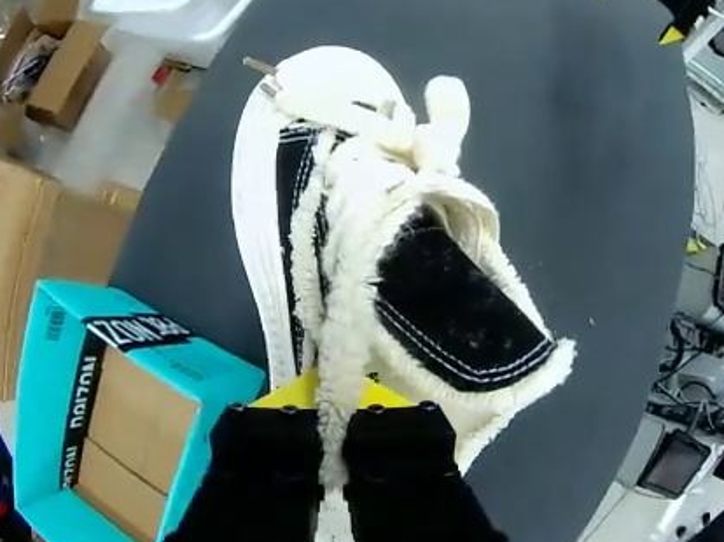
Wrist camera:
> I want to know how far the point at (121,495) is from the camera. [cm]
36.8
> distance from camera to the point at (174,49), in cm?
73.4
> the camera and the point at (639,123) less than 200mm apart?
No.
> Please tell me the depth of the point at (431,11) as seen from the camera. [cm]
39.8
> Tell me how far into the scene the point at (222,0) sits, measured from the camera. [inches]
22.1
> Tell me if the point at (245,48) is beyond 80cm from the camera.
No.
